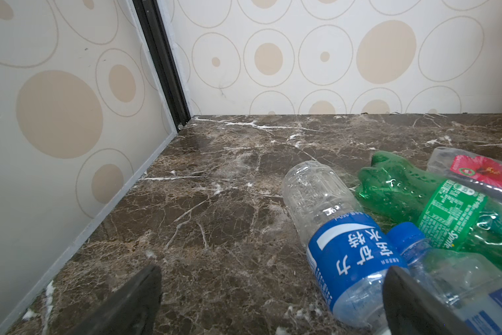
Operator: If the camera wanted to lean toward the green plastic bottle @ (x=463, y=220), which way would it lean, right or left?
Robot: right
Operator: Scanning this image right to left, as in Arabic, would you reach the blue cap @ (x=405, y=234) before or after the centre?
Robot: before
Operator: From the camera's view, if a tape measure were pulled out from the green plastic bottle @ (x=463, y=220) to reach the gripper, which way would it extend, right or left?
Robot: left
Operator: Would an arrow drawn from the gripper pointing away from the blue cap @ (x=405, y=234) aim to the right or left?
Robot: left
